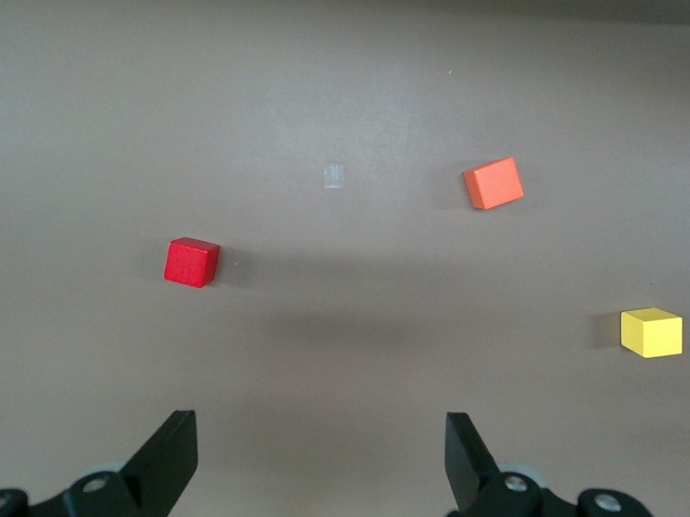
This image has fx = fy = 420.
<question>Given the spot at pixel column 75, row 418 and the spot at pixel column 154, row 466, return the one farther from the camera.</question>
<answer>It would be the spot at pixel column 75, row 418.</answer>
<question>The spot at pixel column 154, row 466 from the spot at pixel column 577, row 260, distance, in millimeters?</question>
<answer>Roughly 581 millimetres.</answer>
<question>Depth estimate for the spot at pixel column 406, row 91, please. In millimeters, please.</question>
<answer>527 millimetres.</answer>
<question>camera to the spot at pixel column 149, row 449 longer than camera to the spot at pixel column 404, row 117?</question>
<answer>Nope</answer>
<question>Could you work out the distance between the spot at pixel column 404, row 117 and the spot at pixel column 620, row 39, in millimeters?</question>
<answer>It's about 280 millimetres.</answer>
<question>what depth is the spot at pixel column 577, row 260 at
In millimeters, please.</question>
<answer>Maybe 564 millimetres.</answer>
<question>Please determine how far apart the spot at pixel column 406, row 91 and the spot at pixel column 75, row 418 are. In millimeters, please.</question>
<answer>About 647 millimetres, straight-line.</answer>
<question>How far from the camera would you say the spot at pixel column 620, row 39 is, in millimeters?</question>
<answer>That's 515 millimetres.</answer>
